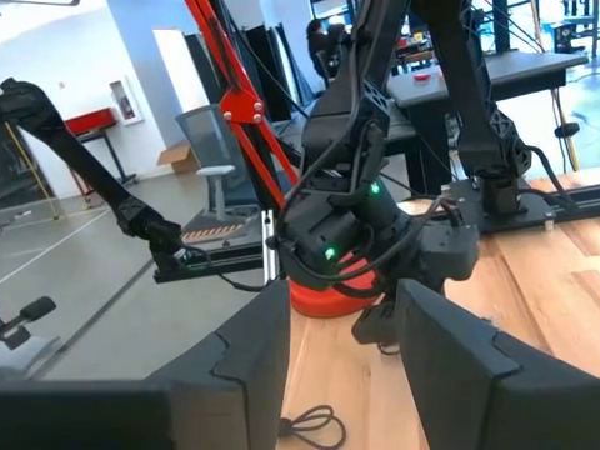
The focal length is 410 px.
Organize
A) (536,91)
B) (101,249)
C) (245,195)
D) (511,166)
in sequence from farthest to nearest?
(101,249) > (245,195) > (536,91) > (511,166)

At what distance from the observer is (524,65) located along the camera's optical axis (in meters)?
1.05

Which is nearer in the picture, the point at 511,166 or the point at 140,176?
the point at 511,166

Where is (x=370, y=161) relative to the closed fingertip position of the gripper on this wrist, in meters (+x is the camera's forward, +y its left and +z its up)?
(0.240, -0.048, 0.074)

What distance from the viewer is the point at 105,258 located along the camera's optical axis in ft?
11.59

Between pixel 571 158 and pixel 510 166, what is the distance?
764 millimetres

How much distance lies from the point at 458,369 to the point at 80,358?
8.346 ft

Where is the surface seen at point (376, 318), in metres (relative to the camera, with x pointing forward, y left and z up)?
(0.368, -0.070, -0.085)

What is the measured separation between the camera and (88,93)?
5154mm

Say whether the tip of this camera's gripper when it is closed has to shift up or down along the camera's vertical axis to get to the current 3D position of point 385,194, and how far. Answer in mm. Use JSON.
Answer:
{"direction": "up", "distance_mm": 48}

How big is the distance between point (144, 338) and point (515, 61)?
2.10 m

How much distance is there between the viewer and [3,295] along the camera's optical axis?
337.7 centimetres

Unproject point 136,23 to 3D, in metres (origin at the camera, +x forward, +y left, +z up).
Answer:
(5.076, 2.024, 2.508)

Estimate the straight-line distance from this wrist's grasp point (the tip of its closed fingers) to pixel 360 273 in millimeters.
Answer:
254

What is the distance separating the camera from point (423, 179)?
46.53 inches

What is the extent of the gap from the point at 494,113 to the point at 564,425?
0.59m

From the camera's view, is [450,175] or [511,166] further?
[450,175]

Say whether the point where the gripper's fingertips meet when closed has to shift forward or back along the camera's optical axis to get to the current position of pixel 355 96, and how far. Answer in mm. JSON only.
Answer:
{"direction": "forward", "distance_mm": 245}

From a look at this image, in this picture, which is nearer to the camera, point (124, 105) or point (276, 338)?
point (276, 338)

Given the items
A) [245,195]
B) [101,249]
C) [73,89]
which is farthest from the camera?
[73,89]

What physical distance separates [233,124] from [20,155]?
5755 mm

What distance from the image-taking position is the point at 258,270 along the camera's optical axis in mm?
749

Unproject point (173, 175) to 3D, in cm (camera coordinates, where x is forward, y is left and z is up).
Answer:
(536.7, 166.1, 64.5)

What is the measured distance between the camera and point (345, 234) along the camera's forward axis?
35.7 centimetres

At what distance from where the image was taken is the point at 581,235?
558mm

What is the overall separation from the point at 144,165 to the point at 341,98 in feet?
18.55

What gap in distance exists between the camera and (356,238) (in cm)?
37.2
